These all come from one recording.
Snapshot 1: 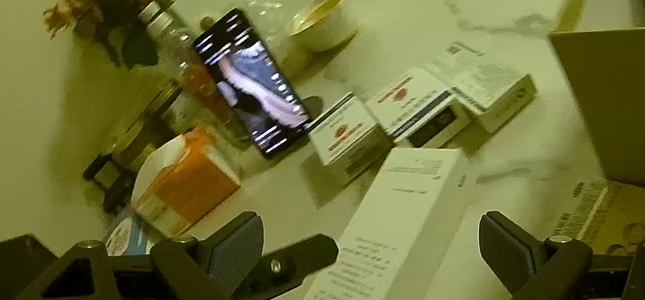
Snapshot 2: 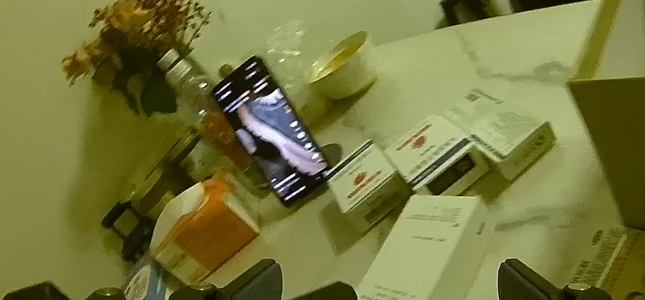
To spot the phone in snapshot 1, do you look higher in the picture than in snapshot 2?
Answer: yes
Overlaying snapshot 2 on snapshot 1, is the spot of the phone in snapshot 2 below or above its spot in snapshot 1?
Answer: below
